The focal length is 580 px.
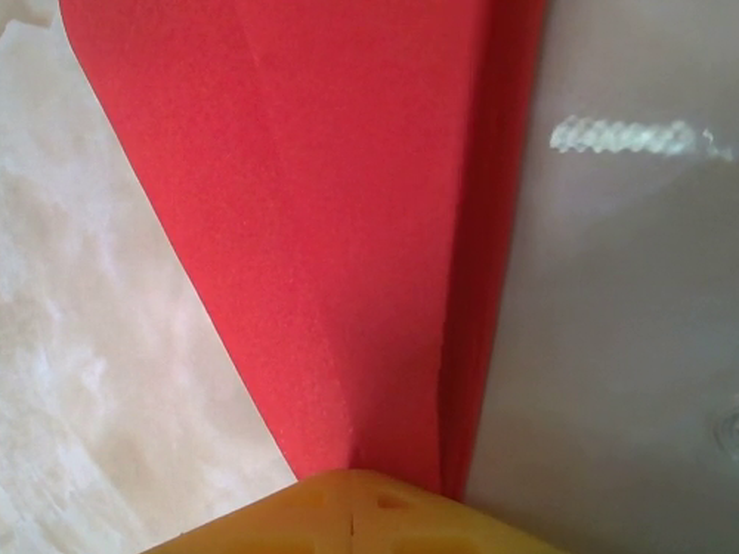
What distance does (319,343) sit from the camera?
8.8 centimetres

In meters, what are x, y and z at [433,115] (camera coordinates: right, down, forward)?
(0.008, -0.019, 0.070)

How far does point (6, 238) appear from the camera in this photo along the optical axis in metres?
0.147

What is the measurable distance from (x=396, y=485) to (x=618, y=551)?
0.030 meters

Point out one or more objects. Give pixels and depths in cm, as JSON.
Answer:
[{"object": "red paper", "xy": [339, 186], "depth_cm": 8.0}]

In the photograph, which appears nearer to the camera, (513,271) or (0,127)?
(513,271)

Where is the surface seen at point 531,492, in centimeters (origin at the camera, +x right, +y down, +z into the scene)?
(2.0, 2.7, 7.3)

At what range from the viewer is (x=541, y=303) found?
0.067m

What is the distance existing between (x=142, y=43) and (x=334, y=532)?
82mm

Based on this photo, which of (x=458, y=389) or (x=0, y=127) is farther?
(x=0, y=127)

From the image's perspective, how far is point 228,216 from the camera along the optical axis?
0.094 meters

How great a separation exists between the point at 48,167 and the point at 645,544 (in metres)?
0.131

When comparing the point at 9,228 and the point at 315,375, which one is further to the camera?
the point at 9,228

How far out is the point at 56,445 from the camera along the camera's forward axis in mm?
157

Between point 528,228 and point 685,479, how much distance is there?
0.032 meters

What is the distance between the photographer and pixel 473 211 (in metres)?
0.070

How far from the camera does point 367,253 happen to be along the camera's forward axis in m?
0.080

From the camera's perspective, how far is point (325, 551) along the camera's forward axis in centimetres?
6.6
